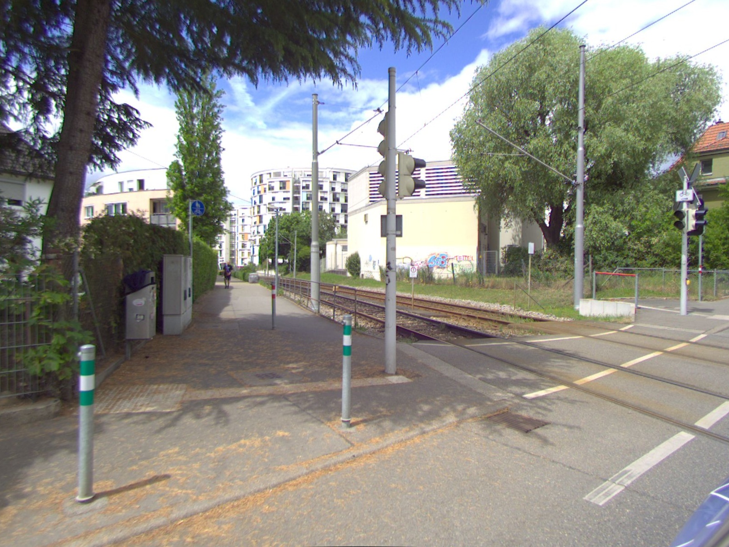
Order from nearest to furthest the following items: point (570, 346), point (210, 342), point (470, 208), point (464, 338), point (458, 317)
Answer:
1. point (210, 342)
2. point (570, 346)
3. point (464, 338)
4. point (458, 317)
5. point (470, 208)

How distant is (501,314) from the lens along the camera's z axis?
51.4ft

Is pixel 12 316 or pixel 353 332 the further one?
pixel 353 332

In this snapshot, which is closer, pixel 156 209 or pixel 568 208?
pixel 568 208

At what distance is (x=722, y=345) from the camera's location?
28.1 feet

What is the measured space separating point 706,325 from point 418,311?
8224 millimetres

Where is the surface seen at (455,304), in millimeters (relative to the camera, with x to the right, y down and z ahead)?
(3900, 1283, 19450)

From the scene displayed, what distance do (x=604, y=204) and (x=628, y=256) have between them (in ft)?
11.9

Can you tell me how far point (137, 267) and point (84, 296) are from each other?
2.22 metres

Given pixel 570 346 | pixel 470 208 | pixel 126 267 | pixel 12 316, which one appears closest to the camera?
pixel 12 316

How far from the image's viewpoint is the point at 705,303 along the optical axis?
585 inches

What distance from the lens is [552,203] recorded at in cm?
3392

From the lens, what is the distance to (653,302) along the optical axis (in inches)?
602

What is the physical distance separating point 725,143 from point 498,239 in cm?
1817

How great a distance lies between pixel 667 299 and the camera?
52.4 feet

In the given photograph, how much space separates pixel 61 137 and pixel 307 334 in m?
4.96

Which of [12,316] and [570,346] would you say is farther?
[570,346]

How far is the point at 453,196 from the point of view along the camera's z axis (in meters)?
38.7

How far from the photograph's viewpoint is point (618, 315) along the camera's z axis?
13.1 m

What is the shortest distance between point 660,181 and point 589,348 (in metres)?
24.8

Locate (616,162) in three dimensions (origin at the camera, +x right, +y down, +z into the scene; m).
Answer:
(18.07, -7.66, 32.45)

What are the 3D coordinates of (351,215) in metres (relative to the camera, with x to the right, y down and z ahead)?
(-1.46, -6.36, 51.15)

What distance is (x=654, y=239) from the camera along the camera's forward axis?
25.9m
